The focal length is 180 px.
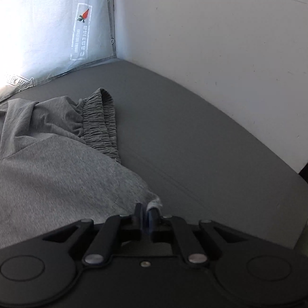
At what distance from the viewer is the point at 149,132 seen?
334 mm

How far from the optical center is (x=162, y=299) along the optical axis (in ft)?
0.122

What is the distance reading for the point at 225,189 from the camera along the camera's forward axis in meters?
0.255

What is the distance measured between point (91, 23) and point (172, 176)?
58.3 cm

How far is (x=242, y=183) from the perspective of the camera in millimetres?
262

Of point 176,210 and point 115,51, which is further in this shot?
point 115,51

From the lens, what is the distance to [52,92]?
1.471 ft

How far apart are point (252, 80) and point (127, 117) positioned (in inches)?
10.38

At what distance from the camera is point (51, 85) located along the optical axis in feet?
1.575

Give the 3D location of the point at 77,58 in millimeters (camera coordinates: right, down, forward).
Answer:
(-272, -354, 531)

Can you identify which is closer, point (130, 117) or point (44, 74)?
point (130, 117)

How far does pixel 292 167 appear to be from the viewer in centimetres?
27.3

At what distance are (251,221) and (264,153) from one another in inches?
5.91

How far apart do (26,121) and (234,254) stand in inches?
14.94

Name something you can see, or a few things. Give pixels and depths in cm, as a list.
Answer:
- gathered elastic waistband [101,123]: 30.4 cm

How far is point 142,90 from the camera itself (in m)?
0.438

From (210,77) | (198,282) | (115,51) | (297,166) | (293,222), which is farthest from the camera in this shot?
(115,51)

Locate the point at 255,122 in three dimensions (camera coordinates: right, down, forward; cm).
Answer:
(20.3, -6.6, 31.1)
